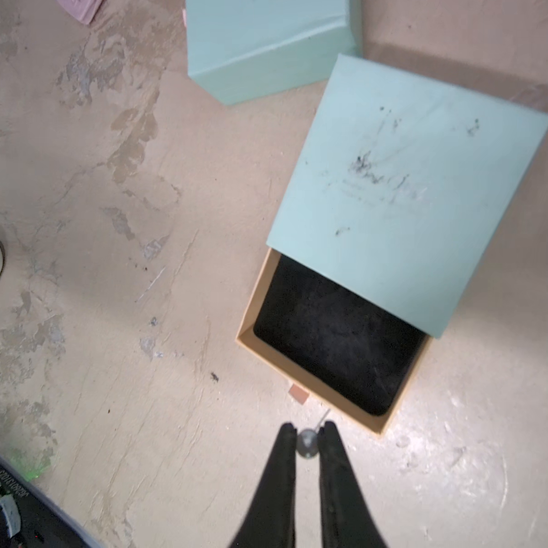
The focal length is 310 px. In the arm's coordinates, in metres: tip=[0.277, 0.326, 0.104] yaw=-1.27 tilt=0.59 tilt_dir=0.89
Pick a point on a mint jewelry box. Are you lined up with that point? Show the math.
Mint jewelry box: at (405, 189)
Going straight down, the gripper lands at: (355, 379)
Gap right in the image ≈ 0.025 m
Gap up in the image ≈ 0.085 m
Image right, in the arm's axes = (cos(yaw), sin(yaw)) = (cos(-1.27), sin(-1.27)) = (0.296, -0.955)
Image up, in the arm's axes = (-sin(yaw), cos(yaw)) = (0.955, 0.296)
Move = gap right × image right + gap up × image up = 0.025 × (0.296, -0.955) + 0.085 × (0.955, 0.296) = (0.089, 0.001) m
Target = tip + move = (0.277, 0.326) + (0.089, 0.001) = (0.366, 0.327) m
Distance to move = √(0.089² + 0.001²) = 0.089 m
Lined up (within 0.02 m)? 0.089 ≥ 0.02, so no
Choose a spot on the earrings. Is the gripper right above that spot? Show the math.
Earrings: at (308, 445)
Going straight down, the gripper lands at: (355, 379)
Gap right in the image ≈ 0.001 m
Gap up in the image ≈ 0.004 m
Image right, in the arm's axes = (cos(yaw), sin(yaw)) = (cos(-1.27), sin(-1.27)) = (0.296, -0.955)
Image up, in the arm's axes = (-sin(yaw), cos(yaw)) = (0.955, 0.296)
Move = gap right × image right + gap up × image up = 0.001 × (0.296, -0.955) + 0.004 × (0.955, 0.296) = (0.004, 0.000) m
Target = tip + move = (0.277, 0.326) + (0.004, 0.000) = (0.281, 0.326) m
Distance to move = √(0.004² + 0.000²) = 0.004 m
Lined up (within 0.02 m)? 0.004 < 0.02, so yes
